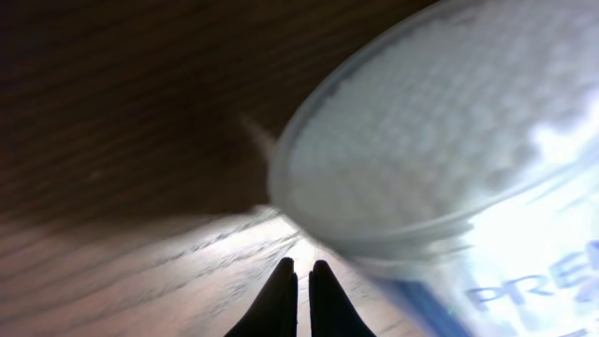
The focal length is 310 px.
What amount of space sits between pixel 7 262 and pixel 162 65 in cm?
7.7

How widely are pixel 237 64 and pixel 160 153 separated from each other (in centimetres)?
3.7

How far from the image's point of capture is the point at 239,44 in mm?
92

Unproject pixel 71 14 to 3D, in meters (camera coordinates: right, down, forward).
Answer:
(-0.060, -0.040, 0.078)

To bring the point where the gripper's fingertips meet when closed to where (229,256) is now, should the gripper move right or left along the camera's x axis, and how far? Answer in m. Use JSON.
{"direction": "left", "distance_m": 0.027}

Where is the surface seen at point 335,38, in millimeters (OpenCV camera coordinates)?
(11, -43, 100)

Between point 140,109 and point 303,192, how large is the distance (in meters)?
0.060

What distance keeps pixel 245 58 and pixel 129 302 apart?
0.095 meters

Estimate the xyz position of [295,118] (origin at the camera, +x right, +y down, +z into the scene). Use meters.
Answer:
(-0.002, -0.017, 0.105)

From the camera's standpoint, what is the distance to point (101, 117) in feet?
0.287

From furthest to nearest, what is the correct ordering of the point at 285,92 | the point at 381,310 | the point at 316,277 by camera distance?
the point at 381,310 → the point at 285,92 → the point at 316,277

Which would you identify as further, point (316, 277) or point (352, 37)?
point (352, 37)

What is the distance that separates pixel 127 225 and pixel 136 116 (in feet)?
0.120

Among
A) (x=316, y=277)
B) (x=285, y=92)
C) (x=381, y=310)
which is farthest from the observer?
(x=381, y=310)

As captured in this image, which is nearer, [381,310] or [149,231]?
[149,231]

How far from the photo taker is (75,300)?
10.3cm

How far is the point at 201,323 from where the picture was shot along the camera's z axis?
122 mm

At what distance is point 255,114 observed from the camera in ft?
0.330

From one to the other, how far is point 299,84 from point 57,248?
0.094 metres

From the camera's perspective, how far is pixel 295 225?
0.391 feet

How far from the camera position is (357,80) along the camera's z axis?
4.17 inches

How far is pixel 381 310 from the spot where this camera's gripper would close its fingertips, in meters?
0.079

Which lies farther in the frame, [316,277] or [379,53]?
[379,53]

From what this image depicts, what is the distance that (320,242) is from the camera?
124 mm

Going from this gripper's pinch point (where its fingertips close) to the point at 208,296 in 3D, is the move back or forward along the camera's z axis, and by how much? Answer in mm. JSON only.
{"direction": "forward", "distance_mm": 23}

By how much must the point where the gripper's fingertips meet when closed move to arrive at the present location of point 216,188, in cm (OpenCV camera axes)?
(-2.9, -2.7, 1.0)

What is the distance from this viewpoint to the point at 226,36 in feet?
0.296
